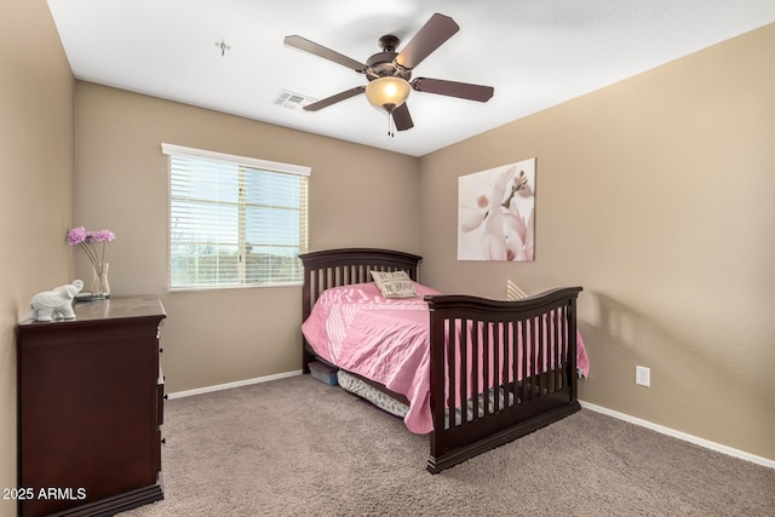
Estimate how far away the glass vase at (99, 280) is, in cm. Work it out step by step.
Edge pixels: (104, 262), (104, 297)
Actual size: about 25.0 cm
Apparent size = 297 - 262 = 35 px
Focal length: about 360 px
Distance = focal length * actual size / apparent size = 360 * 25.0 / 35 = 257.1 cm
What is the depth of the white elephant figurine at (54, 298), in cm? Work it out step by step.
Edge pixels: (32, 318), (82, 281)
Actual size: about 26.8 cm
Apparent size = sqrt((82 - 32)^2 + (318 - 281)^2) = 62 px
Distance = focal length * actual size / apparent size = 360 * 26.8 / 62 = 155.6 cm
